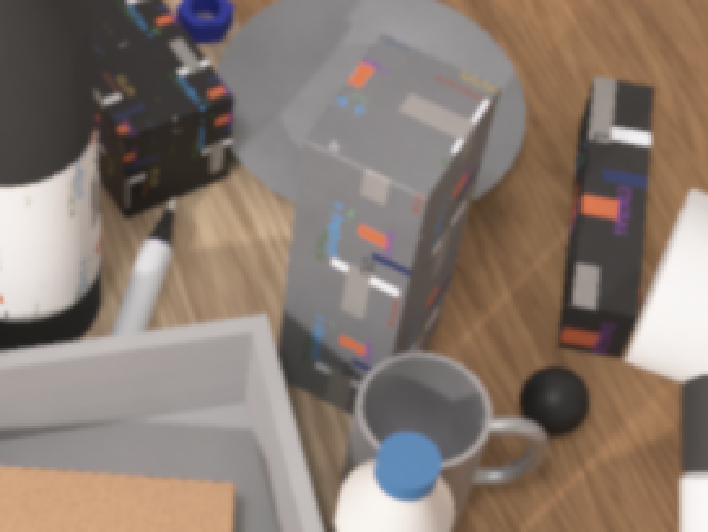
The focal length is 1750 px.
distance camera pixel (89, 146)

about 0.878 m

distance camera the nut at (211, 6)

about 1.144 m

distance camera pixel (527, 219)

about 1.081 m

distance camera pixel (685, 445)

about 0.751 m

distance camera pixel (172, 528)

about 0.883 m

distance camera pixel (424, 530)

about 0.813 m

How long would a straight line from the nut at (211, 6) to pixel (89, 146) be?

about 0.290 m

